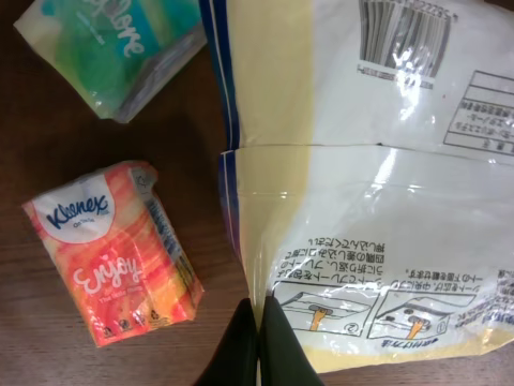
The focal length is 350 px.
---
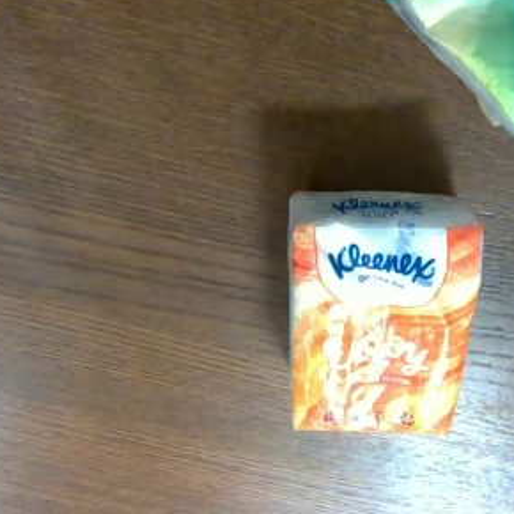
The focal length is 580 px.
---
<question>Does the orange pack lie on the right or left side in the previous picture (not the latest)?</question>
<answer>left</answer>
